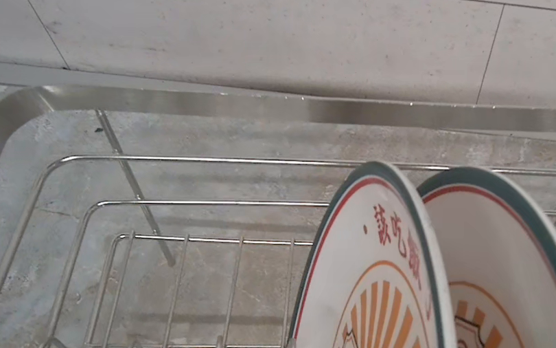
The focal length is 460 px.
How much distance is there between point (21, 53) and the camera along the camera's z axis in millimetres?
453

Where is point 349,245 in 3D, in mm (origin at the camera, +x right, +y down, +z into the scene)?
(28, 27, 181)

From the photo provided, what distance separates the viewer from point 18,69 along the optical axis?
437 mm

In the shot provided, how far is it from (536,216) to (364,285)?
0.075m

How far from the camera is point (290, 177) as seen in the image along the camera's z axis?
338mm

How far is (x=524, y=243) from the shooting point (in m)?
0.109

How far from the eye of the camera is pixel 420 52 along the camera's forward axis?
14.00 inches

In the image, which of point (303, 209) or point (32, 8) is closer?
point (303, 209)

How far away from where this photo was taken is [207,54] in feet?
1.336

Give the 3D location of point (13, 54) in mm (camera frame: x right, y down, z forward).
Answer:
(-198, -81, 457)

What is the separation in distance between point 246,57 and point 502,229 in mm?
306

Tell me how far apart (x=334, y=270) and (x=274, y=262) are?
0.113 meters

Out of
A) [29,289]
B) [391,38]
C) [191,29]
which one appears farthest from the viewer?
[191,29]

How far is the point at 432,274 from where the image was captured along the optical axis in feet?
0.304

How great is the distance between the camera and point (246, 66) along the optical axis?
40.6 cm

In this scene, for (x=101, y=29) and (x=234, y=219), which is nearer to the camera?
(x=234, y=219)

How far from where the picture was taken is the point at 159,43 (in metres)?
0.412

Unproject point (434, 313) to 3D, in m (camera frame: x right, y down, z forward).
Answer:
(0.032, 0.026, 0.087)

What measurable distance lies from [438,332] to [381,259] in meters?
0.069

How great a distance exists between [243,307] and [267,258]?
3.3cm

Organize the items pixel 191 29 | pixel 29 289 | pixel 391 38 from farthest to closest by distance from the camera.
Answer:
pixel 191 29, pixel 391 38, pixel 29 289

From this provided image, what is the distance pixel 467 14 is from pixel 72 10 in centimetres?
28.4
